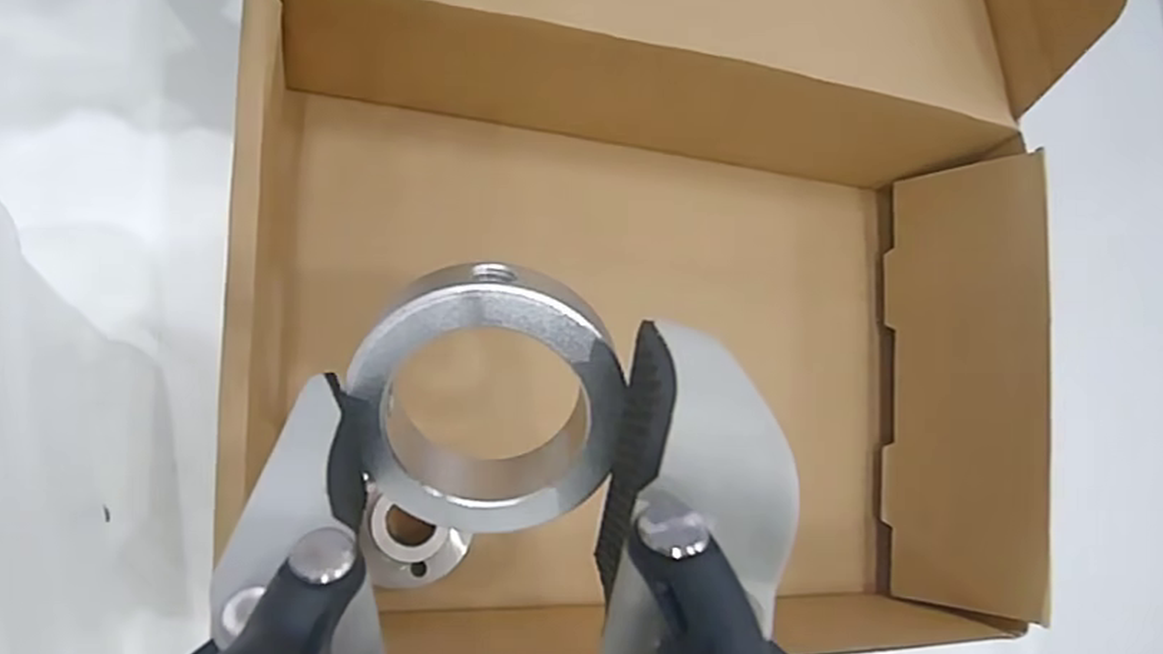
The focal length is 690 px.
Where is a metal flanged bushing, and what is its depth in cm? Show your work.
Position in the image: (475, 494)
Edge pixels: (456, 268), (521, 529)
Size in the image = sqrt((521 - 456)^2 + (529 - 268)^2) = 269 px
True size: about 4.8 cm
Distance from the camera = focal length * true size / size in the image = 690 * 4.8 / 269 = 12.3 cm
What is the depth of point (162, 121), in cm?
26.4
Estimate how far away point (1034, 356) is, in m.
0.28
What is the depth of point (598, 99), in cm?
28.0
